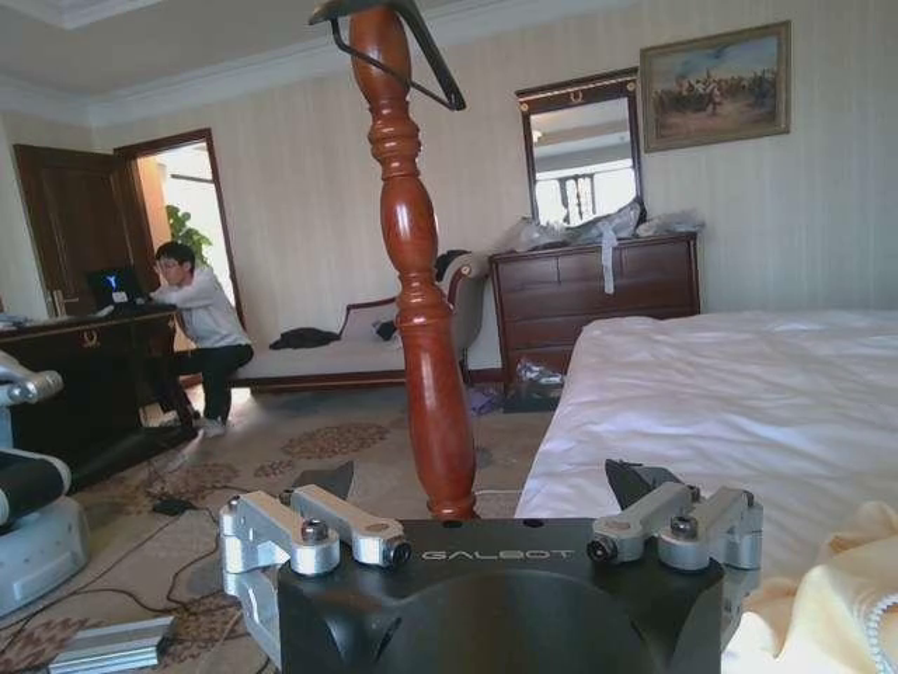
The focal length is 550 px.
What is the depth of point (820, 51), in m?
3.138
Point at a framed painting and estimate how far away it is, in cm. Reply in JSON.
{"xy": [719, 87], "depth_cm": 329.6}
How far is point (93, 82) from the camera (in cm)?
415.2
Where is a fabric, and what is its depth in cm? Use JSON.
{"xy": [211, 322], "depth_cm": 348.3}
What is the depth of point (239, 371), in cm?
364.7
